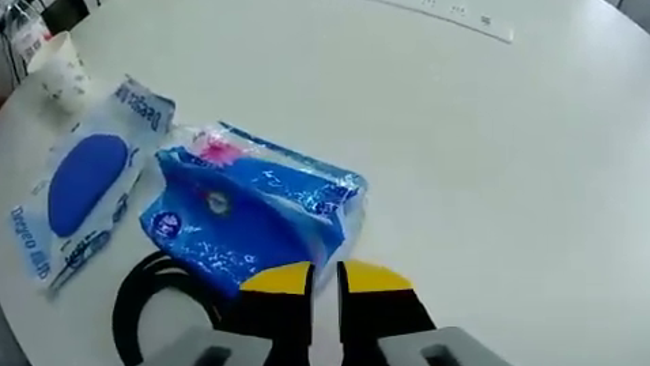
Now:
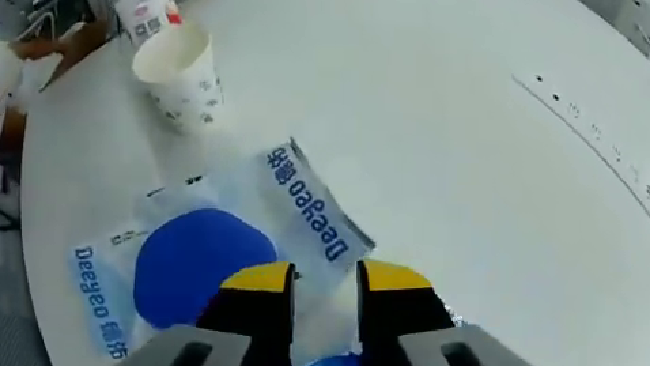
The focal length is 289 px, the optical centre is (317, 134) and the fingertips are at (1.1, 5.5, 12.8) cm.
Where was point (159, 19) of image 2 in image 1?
[39, 41]
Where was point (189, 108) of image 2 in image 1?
[65, 84]
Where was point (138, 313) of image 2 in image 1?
[53, 233]
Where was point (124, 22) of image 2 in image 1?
[17, 50]
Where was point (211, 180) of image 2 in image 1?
[84, 122]
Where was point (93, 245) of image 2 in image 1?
[22, 205]
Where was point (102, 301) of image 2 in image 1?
[31, 236]
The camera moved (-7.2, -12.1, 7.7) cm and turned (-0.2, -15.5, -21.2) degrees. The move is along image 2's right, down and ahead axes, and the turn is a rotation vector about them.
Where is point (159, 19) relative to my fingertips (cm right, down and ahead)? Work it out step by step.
Match in image 1: (39, 41)
Lens distortion: too large to triangulate
Estimated depth ≈ 21.3 cm
Right of the camera ≈ -13.9 cm
Down from the camera ≈ -10.1 cm
Offset = (right, down, depth) - fingertips = (-13.9, -10.1, 21.3) - (1.1, 5.5, 12.8) = (-15.0, -15.6, 8.5) cm
Would closing now pinch that exact spot? no
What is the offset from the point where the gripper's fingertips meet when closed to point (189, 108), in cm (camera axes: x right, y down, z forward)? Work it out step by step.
Match in image 1: (65, 84)
Lens distortion: too large to triangulate
Estimated depth ≈ 20.8 cm
Right of the camera ≈ -9.9 cm
Down from the camera ≈ -2.0 cm
Offset = (right, down, depth) - fingertips = (-9.9, -2.0, 20.8) - (1.1, 5.5, 12.8) = (-11.0, -7.5, 8.0) cm
Would closing now pinch that exact spot? no
